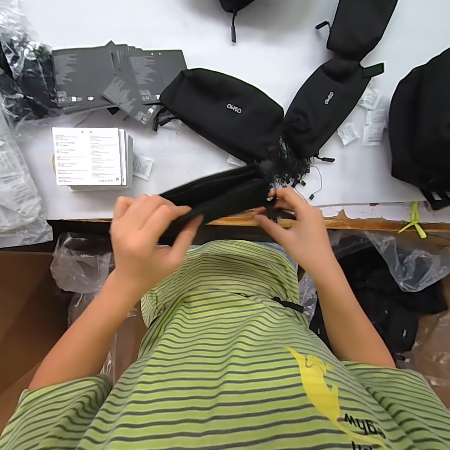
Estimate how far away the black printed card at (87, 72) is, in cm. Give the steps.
Edges: (82, 47), (82, 109)
Real size ~ 10.6 cm
Size in the image = 109 - 47 = 62 px
Focal length ~ 200 px
Depth = focal length * real size / size in the image = 200 * 10.6 / 62 = 34.2 cm
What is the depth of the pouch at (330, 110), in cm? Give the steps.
Edges: (379, 63), (304, 158)
Real size ~ 23.0 cm
Size in the image = sqrt((379 - 304)**2 + (158 - 63)**2) = 121 px
Depth = focal length * real size / size in the image = 200 * 23.0 / 121 = 38.0 cm
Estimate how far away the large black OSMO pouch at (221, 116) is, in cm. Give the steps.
Edges: (174, 78), (277, 144)
Real size ~ 21.7 cm
Size in the image = sqrt((277 - 174)**2 + (144 - 78)**2) = 122 px
Depth = focal length * real size / size in the image = 200 * 21.7 / 122 = 35.6 cm
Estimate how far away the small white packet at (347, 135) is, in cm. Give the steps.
Edges: (342, 124), (351, 142)
Real size ~ 4.0 cm
Size in the image = sqrt((351 - 342)**2 + (142 - 124)**2) = 20 px
Depth = focal length * real size / size in the image = 200 * 4.0 / 20 = 40.0 cm
